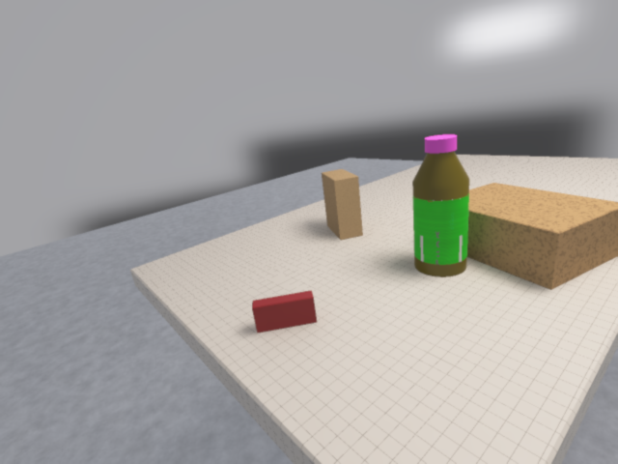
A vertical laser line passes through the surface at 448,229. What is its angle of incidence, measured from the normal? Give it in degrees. 90
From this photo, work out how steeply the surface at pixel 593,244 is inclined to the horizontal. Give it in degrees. 90
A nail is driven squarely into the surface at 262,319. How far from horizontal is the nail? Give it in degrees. 0
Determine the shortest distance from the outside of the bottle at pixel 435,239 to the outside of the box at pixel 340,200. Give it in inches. 4.3
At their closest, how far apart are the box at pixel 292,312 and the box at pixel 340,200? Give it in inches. 7.3
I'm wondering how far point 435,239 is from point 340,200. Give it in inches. 6.3
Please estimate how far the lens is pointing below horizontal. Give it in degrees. 20
